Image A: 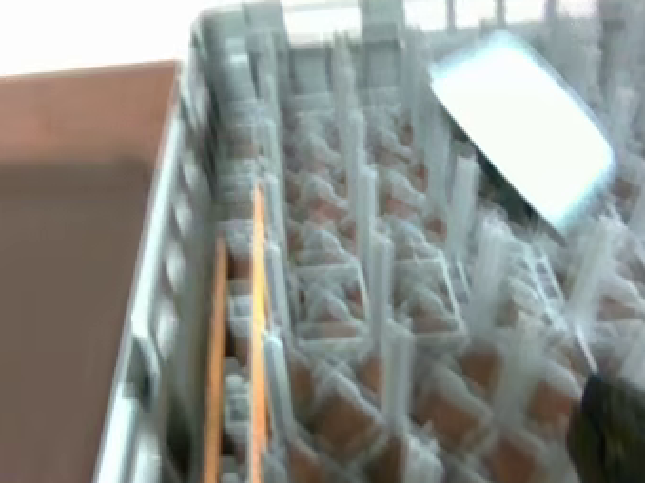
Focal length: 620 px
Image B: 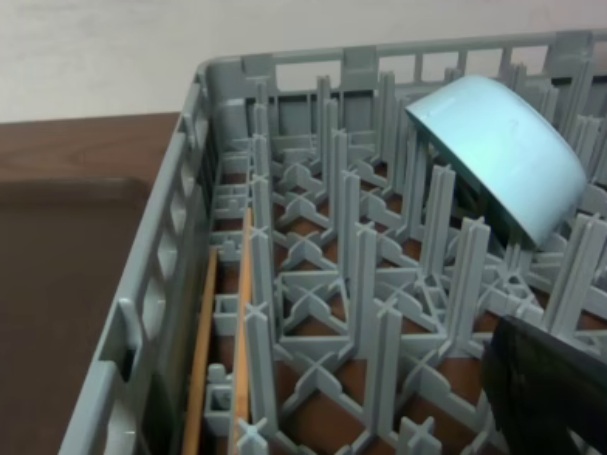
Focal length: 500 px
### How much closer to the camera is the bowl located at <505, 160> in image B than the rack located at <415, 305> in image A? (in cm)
8.0cm.

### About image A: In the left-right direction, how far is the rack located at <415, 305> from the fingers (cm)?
Right: 8.9cm.

